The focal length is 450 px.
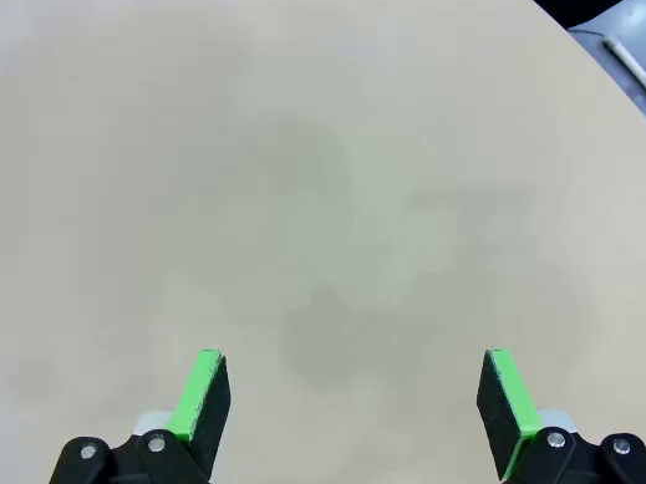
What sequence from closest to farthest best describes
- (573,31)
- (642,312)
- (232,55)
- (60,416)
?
(60,416)
(232,55)
(642,312)
(573,31)

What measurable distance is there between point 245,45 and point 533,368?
28.8 centimetres

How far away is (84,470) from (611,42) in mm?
1951

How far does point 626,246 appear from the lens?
0.978ft

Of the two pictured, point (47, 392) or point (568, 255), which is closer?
point (47, 392)

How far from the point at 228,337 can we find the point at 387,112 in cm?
17.1

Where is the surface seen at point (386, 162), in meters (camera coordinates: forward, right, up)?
(0.277, 0.039, 0.050)

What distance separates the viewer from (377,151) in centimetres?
27.7

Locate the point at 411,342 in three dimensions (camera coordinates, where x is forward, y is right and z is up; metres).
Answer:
(0.265, 0.053, -0.061)

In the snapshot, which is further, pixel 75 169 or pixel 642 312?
pixel 642 312

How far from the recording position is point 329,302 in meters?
0.261

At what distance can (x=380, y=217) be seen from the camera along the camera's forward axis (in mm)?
272

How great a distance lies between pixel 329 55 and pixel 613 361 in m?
0.303

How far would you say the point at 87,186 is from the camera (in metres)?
0.249

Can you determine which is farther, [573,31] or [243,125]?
[573,31]

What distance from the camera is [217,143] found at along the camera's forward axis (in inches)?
10.37

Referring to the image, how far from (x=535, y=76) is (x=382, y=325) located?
22.3 centimetres

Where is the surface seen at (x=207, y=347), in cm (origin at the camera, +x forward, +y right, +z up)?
(24.9, -6.7, -6.0)

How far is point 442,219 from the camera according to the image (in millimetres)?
277

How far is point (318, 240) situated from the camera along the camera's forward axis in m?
0.265

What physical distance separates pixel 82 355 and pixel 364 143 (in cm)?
21.6

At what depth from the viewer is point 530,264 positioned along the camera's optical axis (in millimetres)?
283

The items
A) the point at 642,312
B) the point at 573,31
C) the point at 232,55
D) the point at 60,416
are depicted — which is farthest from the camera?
the point at 573,31
